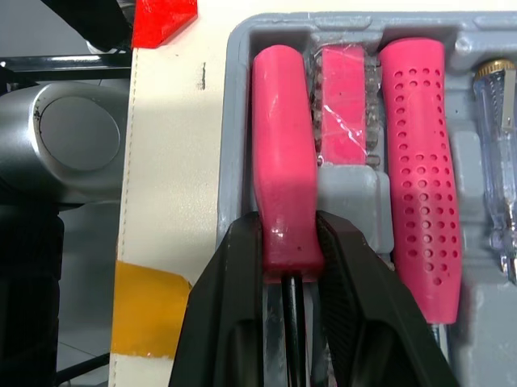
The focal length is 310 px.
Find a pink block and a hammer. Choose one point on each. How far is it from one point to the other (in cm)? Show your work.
Pink block: pixel (344, 97), depth ≈ 10.9 cm
Hammer: pixel (416, 146), depth ≈ 10.3 cm
Offset across the image ≈ 2.9 cm
Depth offset = 10.9 − 10.3 = 0.6 cm
Straight-line distance = √(offset across the image² + depth offset²) = √(2.9² + 0.6²) = 3.0 cm
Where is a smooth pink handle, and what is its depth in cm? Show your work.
Pixel: (282, 138)
Edge pixels: (260, 218), (315, 214)
Size in the image = √((315 − 260)² + (218 − 214)²) = 55 px
True size ≈ 1.6 cm
Depth = focal length × true size / size in the image = 310 × 1.6 / 55 = 9.0 cm
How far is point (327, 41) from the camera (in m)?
0.113
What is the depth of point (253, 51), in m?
0.118
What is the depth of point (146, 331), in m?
0.118
